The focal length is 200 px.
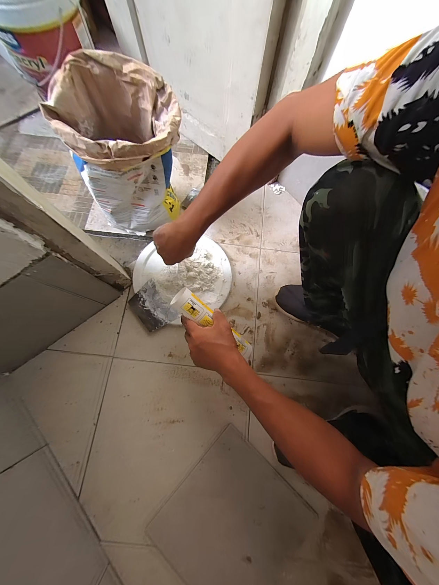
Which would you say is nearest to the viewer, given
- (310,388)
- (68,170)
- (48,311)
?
(48,311)

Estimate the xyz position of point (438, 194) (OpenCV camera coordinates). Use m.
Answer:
(0.197, -0.088, 0.176)

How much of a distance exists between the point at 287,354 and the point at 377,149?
20.27 inches

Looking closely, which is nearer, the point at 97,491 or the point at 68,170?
the point at 97,491

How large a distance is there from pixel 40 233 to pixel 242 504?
28.56 inches

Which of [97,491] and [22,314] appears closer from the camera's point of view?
[22,314]

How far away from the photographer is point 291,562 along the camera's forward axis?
1.548 feet

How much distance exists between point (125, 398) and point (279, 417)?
1.434ft

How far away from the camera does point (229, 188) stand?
0.32 meters

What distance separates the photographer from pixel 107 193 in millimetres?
511

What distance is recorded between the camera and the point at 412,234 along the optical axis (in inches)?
8.41

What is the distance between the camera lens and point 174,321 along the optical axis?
580 mm

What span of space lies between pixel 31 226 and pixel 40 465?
0.57m

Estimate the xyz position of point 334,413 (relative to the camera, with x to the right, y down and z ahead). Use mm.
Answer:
(331, 346, 563)

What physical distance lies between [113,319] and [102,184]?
36.7 cm

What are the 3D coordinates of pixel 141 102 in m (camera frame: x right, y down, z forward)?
(-0.170, -0.416, 0.428)

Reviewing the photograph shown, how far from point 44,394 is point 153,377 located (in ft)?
1.00

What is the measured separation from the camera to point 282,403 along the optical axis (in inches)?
12.11

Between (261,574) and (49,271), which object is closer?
(49,271)

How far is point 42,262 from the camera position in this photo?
347mm

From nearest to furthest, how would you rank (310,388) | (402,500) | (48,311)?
(402,500)
(48,311)
(310,388)

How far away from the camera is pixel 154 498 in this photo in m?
0.49

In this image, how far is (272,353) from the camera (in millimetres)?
590
